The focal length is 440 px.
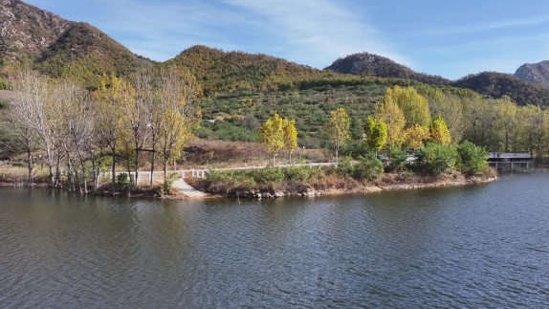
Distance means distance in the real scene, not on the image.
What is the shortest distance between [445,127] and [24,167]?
58.2 m

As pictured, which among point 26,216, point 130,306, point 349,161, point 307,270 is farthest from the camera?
point 349,161

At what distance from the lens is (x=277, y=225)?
28171 millimetres

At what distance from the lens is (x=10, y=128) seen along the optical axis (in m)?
61.1

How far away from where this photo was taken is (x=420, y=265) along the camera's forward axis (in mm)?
20041

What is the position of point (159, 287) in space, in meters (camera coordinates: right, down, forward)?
(-4.59, 5.29, 17.44)

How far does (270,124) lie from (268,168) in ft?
33.1

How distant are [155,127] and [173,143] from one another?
7.40 feet

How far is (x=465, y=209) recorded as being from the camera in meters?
33.8

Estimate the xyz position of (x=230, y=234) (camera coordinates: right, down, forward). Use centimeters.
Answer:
(-260, 470, 2554)

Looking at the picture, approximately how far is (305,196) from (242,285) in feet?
77.3

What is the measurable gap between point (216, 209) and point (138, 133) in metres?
13.3

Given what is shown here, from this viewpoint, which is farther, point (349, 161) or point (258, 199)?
point (349, 161)

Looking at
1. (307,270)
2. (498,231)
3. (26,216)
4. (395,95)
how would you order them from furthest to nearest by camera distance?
(395,95), (26,216), (498,231), (307,270)

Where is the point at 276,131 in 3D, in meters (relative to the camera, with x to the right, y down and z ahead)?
(0.28, -2.64, 50.05)

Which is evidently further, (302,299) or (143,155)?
(143,155)

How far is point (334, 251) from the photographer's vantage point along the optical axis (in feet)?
73.3

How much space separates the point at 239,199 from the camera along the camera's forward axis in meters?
38.8

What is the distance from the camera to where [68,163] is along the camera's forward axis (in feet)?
143

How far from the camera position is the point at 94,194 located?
137 ft

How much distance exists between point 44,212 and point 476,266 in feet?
94.9

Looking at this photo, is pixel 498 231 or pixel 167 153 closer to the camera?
pixel 498 231

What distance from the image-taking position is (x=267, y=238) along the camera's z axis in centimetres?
2487
